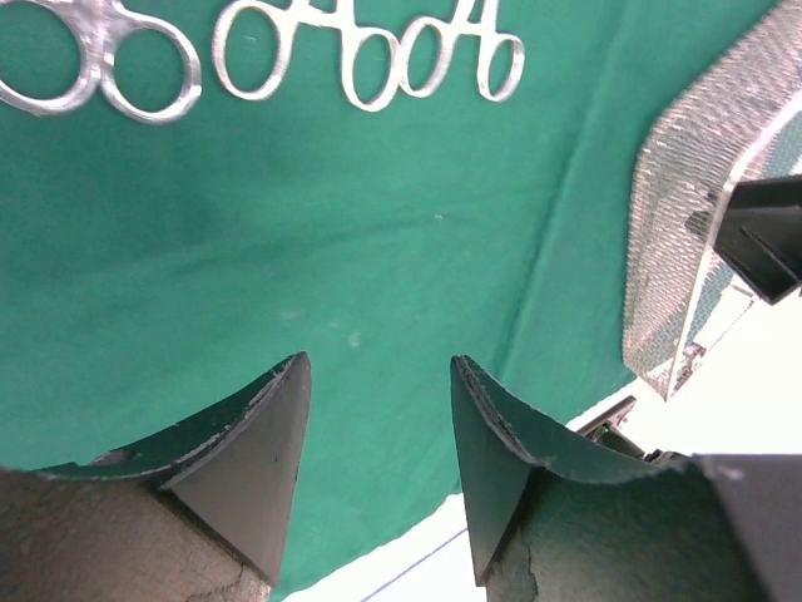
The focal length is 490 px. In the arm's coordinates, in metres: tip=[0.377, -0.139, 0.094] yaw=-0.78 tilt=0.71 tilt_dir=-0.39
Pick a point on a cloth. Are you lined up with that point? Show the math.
Cloth: at (241, 235)
Going straight down, the gripper lands at: (270, 260)
Error right in the picture ≈ -0.009 m
Error up in the picture ≈ 0.015 m
Picture right, in the arm's axes = (cos(yaw), sin(yaw)) = (cos(-0.78), sin(-0.78)) = (0.711, -0.703)
Picture up, in the arm's axes = (-sin(yaw), cos(yaw)) = (0.703, 0.711)
Move = error right * picture right + error up * picture up = -0.009 * (0.711, -0.703) + 0.015 * (0.703, 0.711) = (0.004, 0.017) m
Target = tip + move = (0.377, -0.139) + (0.004, 0.017) = (0.381, -0.122) m
Length of the move = sqrt(0.004^2 + 0.017^2) = 0.017 m
Lined up (within 0.02 m)? 0.017 < 0.02, so yes
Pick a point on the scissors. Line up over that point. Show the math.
Scissors: at (98, 24)
Going straight down, the gripper lands at: (270, 260)
Error right in the picture ≈ -0.036 m
Error up in the picture ≈ 0.086 m
Picture right, in the arm's axes = (cos(yaw), sin(yaw)) = (cos(-0.78), sin(-0.78)) = (0.711, -0.703)
Picture up, in the arm's axes = (-sin(yaw), cos(yaw)) = (0.703, 0.711)
Move = error right * picture right + error up * picture up = -0.036 * (0.711, -0.703) + 0.086 * (0.703, 0.711) = (0.035, 0.086) m
Target = tip + move = (0.377, -0.139) + (0.035, 0.086) = (0.412, -0.053) m
Length of the move = sqrt(0.035^2 + 0.086^2) = 0.093 m
Lined up to begin with (within 0.02 m)? 0.093 >= 0.02, so no
